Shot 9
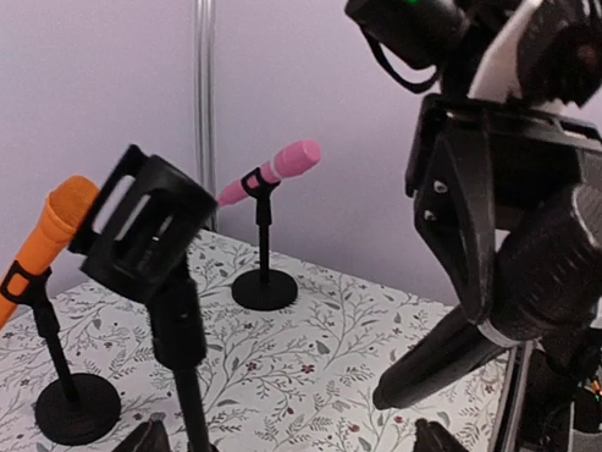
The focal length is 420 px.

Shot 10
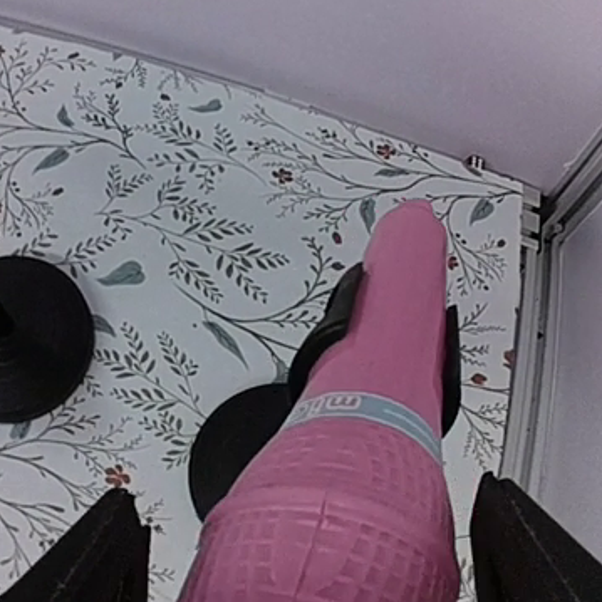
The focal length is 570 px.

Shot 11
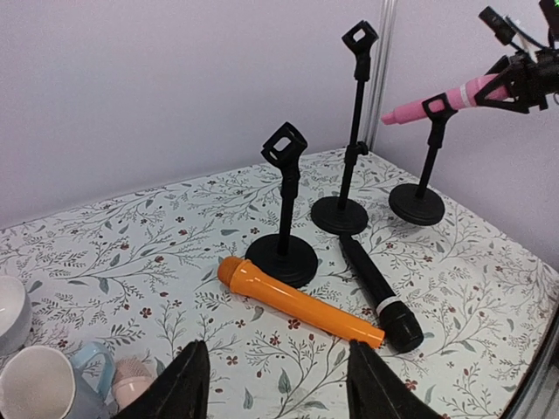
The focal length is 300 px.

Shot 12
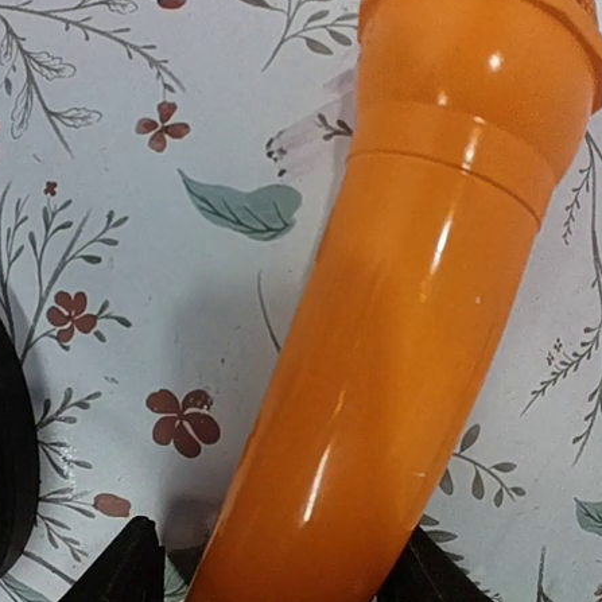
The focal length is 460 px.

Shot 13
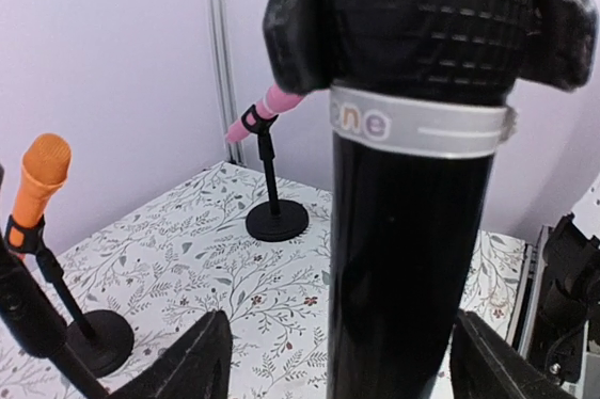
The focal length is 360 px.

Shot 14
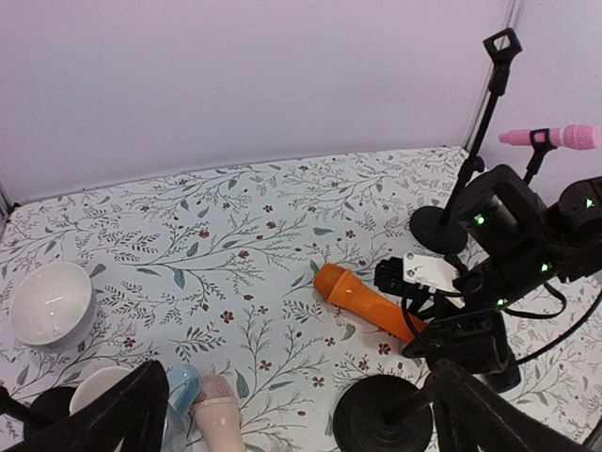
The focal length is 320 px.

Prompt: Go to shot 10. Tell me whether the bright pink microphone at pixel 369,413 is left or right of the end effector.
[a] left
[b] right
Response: [b] right

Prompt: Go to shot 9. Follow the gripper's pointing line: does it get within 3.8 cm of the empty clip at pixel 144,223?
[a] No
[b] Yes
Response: [a] No

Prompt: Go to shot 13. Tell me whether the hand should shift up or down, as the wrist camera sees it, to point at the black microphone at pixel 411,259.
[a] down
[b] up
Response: [b] up

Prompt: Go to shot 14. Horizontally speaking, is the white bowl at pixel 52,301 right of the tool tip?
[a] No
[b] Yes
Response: [a] No

